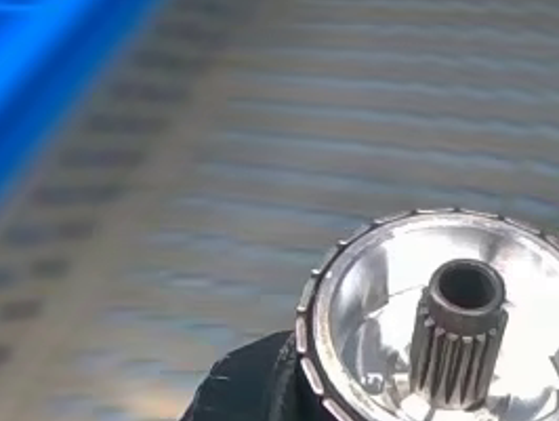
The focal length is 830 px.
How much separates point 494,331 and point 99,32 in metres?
0.288

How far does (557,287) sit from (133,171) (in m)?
0.226

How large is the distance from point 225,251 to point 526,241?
7.07 inches

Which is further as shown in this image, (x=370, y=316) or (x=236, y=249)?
(x=236, y=249)

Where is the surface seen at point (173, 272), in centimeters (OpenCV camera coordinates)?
(-3.3, 2.0, 26.9)

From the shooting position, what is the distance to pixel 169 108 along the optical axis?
321 millimetres

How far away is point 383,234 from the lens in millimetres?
100

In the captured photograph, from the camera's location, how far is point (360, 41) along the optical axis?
33.0cm

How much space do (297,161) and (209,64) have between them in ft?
0.220

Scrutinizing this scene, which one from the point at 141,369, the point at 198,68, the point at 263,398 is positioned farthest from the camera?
the point at 198,68

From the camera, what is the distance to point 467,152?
0.913 ft

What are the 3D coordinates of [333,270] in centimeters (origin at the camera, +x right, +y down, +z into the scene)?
(0.6, 0.7, 9.7)

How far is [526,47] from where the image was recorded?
0.305 metres

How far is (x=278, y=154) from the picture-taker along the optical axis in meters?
0.296

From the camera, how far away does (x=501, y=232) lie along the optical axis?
0.099m

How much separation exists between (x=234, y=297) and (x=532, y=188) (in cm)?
10.0

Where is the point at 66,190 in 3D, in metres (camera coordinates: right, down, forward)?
(-0.075, -0.007, 0.302)

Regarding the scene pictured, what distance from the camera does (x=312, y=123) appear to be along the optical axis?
304mm

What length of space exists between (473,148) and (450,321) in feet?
0.663

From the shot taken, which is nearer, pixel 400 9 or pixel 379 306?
pixel 379 306

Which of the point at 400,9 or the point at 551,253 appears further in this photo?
the point at 400,9

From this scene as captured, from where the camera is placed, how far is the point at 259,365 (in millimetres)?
88

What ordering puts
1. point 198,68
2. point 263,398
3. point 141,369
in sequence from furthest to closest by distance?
point 198,68 > point 141,369 > point 263,398
